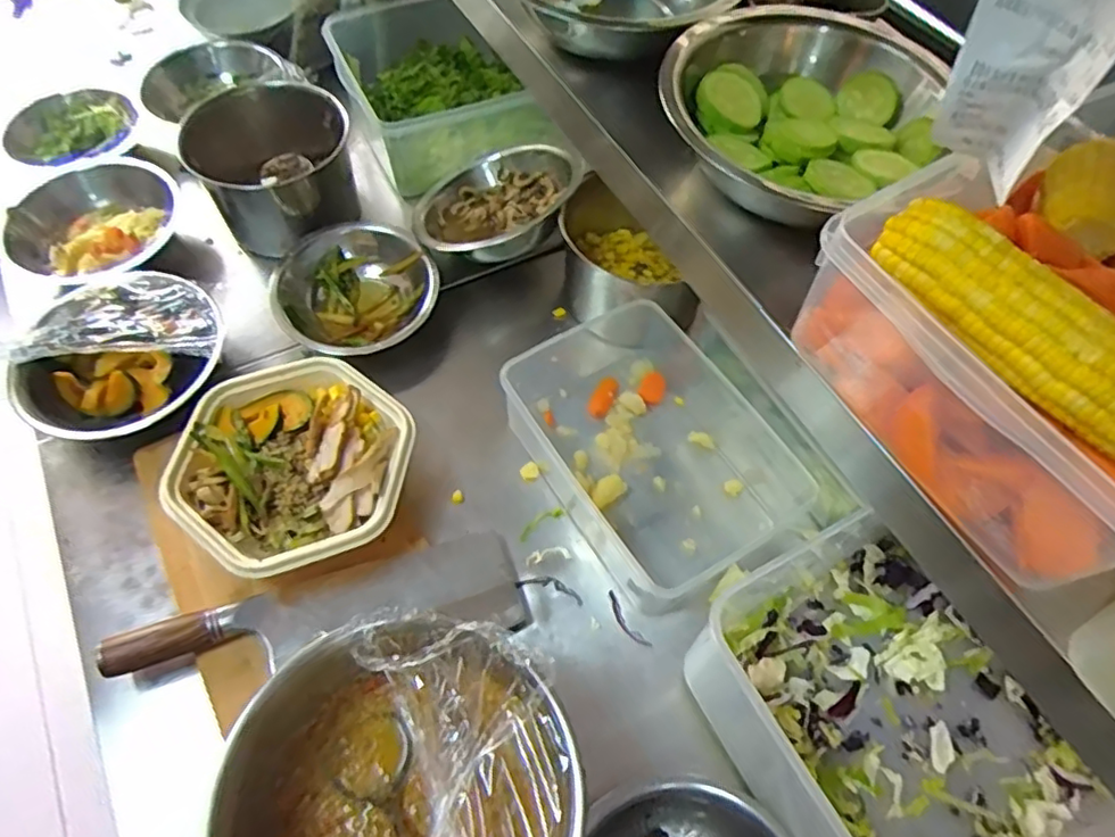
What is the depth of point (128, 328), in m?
0.64
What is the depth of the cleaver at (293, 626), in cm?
56.5
